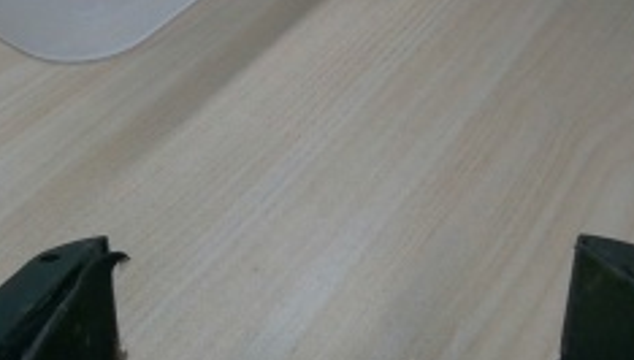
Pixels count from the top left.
nearest to cam (the point at column 497, row 25|the point at column 264, row 161) = the point at column 264, row 161
distance the point at column 71, row 123 to the point at column 610, row 231 = 16 cm
the point at column 247, row 158 depth estimate = 17 cm
the point at column 610, row 231 camera distance = 16 cm
